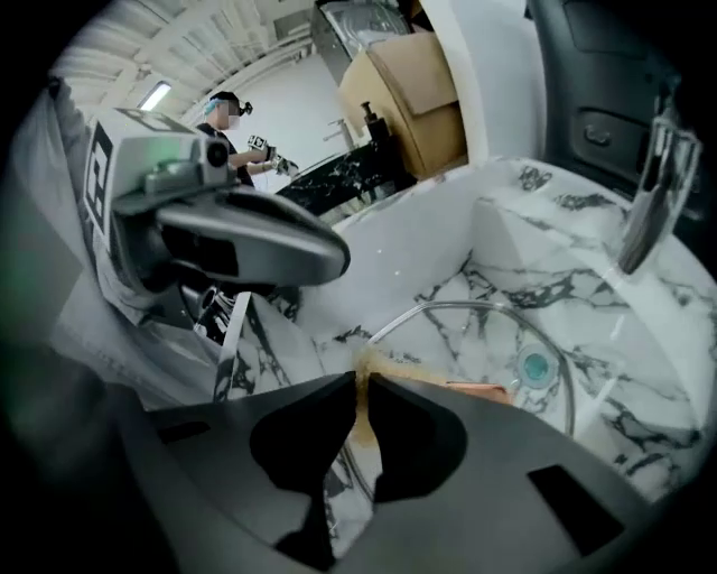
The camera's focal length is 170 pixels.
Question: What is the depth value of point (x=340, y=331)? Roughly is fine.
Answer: Its depth is about 29 centimetres.

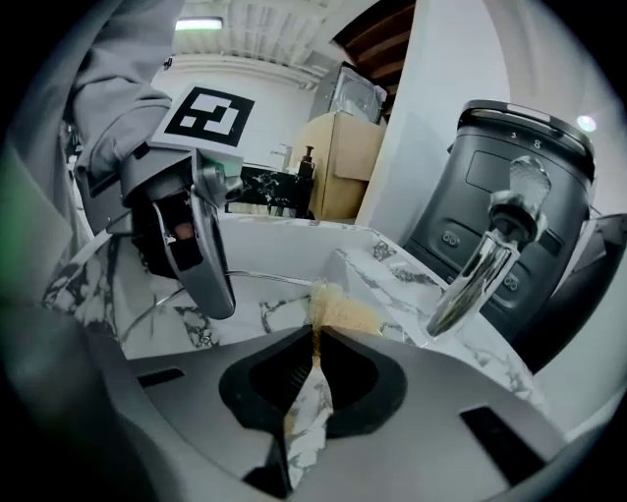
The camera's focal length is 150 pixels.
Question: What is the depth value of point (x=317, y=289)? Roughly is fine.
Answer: Its depth is about 12 centimetres.

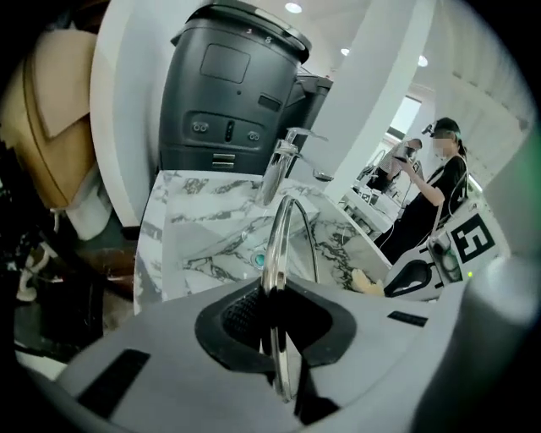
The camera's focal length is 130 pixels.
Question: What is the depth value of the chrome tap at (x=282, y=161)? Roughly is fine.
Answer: Its depth is about 23 centimetres.

